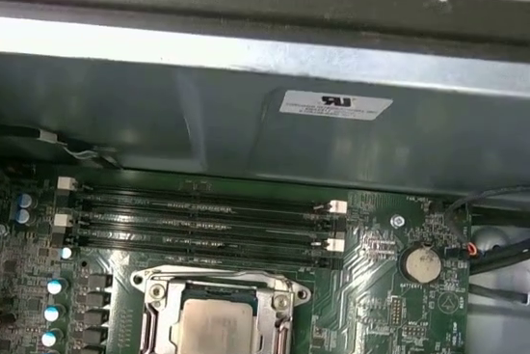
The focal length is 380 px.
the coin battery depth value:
0.213 m.
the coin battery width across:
0.023 m.
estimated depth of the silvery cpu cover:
0.213 m.
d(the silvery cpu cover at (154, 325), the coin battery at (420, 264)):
0.153 m.
